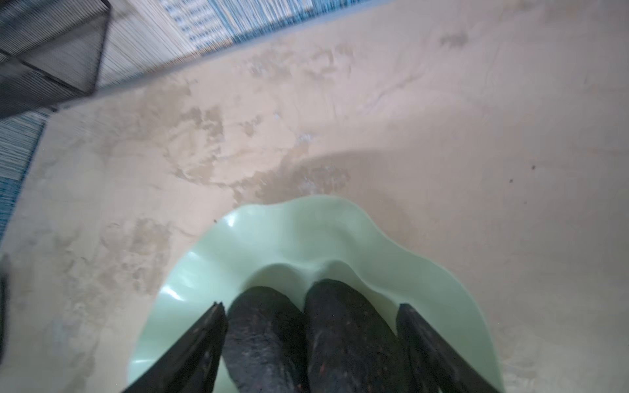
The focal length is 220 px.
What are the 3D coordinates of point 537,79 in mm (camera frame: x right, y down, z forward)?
(177, -84, 173)

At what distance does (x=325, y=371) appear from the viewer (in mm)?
121

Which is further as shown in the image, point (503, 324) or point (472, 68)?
point (472, 68)

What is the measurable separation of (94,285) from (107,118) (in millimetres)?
263

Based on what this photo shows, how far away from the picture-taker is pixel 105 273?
11.19 inches

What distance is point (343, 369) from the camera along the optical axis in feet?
0.384

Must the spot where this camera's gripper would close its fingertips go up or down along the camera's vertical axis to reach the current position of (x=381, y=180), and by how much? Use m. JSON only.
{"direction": "up", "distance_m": 0.061}

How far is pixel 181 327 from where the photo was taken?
167 mm

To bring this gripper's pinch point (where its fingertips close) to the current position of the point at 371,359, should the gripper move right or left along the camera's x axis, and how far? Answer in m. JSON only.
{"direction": "right", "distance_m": 0.033}

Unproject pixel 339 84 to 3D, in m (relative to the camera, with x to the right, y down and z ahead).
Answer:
(0.030, -0.108, 0.235)

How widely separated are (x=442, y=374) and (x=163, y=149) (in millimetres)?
361

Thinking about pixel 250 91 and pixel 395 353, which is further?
pixel 250 91

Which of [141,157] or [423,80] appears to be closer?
[423,80]

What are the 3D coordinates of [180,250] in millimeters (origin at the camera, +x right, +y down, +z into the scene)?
(-149, 61, 251)

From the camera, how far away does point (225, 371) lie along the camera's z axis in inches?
7.37

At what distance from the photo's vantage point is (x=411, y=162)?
188 millimetres

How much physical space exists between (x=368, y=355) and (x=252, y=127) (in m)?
0.233

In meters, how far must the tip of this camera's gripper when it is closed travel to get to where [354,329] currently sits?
0.048

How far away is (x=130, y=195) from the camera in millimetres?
308

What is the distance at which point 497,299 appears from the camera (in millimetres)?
147

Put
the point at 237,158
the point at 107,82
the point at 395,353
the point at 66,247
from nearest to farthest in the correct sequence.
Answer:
the point at 395,353, the point at 237,158, the point at 66,247, the point at 107,82

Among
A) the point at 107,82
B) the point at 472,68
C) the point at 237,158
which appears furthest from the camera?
the point at 107,82

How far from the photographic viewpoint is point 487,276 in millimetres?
151

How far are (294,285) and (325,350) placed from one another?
0.060 metres

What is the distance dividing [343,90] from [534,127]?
0.519ft

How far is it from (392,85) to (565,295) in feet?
0.627

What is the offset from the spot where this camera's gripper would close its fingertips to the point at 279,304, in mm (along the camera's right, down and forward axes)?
(-21, 23, 63)
